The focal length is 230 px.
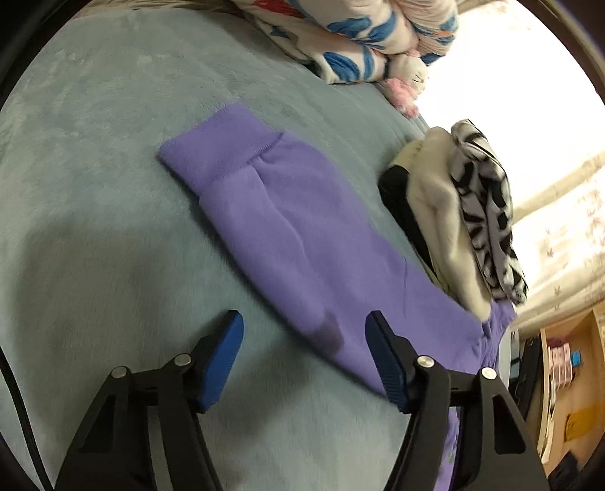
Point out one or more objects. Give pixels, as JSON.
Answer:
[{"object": "purple hoodie", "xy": [303, 242]}, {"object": "bed", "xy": [95, 151]}]

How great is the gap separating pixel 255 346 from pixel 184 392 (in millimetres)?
67

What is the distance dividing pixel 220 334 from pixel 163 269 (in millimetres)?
47

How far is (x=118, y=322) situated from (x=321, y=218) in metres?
0.15

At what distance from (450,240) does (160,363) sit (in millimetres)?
320

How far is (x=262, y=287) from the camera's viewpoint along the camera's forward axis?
13.2 cm

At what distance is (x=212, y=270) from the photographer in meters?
0.12

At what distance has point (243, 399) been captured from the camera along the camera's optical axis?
109 millimetres

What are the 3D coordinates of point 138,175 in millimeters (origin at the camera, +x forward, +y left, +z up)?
(110, 98, 48)

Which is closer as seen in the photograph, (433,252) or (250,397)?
(250,397)

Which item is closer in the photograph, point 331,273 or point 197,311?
point 197,311

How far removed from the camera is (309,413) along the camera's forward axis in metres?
0.13

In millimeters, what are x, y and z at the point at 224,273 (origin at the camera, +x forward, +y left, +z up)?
(129, 44, -10)

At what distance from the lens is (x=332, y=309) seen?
0.15 m

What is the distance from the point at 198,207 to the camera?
0.427 ft

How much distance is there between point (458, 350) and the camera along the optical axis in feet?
0.85

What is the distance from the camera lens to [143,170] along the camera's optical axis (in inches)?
4.43

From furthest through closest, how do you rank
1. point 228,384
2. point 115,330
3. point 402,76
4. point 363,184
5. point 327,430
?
1. point 402,76
2. point 363,184
3. point 327,430
4. point 228,384
5. point 115,330
